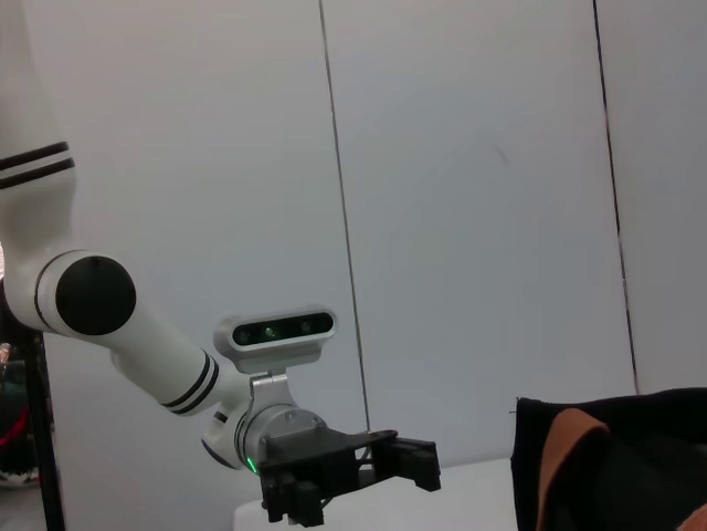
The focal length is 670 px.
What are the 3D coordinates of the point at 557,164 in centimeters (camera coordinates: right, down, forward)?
(27.6, -14.5, 94.5)

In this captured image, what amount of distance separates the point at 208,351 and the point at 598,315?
54.3 centimetres

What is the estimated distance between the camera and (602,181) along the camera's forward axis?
3.139ft

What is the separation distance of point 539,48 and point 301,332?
0.603m

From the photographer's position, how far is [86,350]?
832mm

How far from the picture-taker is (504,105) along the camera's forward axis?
0.930m

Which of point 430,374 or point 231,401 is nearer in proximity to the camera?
point 231,401

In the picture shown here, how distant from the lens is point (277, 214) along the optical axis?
875 mm

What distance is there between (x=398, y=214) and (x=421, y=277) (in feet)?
0.300

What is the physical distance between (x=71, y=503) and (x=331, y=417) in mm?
336

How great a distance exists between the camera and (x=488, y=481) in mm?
838

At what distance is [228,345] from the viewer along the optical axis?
1.756 ft

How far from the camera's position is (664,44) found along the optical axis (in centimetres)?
83.1

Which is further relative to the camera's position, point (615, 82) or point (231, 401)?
point (615, 82)

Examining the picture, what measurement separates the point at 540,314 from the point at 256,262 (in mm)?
401

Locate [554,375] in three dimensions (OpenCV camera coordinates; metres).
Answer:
(0.271, 0.152, 0.945)

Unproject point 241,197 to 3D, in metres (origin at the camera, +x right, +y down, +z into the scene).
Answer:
(-0.155, -0.091, 0.866)

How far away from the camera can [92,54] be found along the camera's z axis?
0.832 metres

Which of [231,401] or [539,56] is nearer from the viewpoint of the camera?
[231,401]

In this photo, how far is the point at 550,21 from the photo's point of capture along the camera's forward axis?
3.088 ft

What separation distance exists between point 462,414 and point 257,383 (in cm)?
43.9
